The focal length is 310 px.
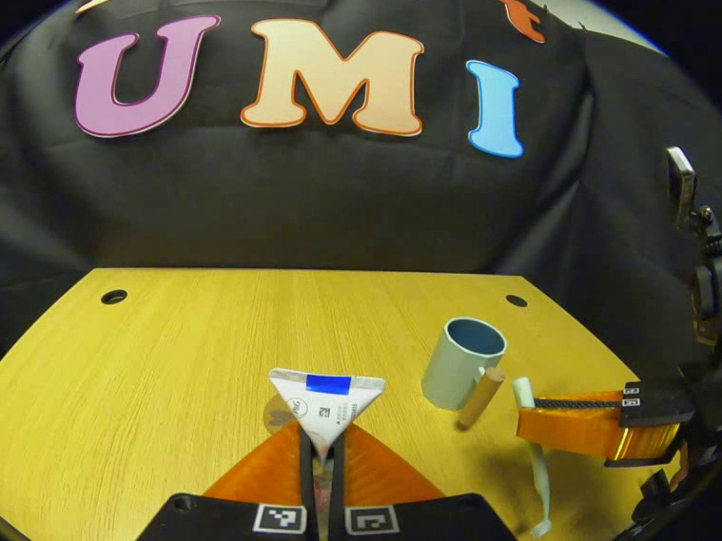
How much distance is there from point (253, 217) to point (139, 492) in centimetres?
54.9

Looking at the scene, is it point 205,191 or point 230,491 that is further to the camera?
point 205,191

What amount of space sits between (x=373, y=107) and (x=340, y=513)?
634 millimetres

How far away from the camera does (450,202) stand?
2.142ft

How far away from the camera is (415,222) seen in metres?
0.660

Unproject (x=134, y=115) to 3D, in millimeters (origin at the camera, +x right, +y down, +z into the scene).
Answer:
(-398, -346, 374)

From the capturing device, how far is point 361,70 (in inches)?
18.53

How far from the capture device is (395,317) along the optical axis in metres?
0.530

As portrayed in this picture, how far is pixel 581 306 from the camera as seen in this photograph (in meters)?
0.788

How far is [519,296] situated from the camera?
0.691m

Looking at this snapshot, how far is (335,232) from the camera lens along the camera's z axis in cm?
62.9

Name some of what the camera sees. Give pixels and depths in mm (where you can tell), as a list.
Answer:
- stand [712, 281]
- white toothpaste tube [327, 401]: 126 mm
- cup [462, 363]: 305 mm
- toothbrush [539, 481]

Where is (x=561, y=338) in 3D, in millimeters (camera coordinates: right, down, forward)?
(431, 149, 529)

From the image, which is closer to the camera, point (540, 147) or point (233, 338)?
point (233, 338)

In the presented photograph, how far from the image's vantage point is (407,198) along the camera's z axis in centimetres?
62.6

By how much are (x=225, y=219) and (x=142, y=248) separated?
205 mm

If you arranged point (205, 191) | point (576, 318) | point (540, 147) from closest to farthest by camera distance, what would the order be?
point (205, 191) < point (540, 147) < point (576, 318)

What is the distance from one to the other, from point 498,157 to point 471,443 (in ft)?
2.146
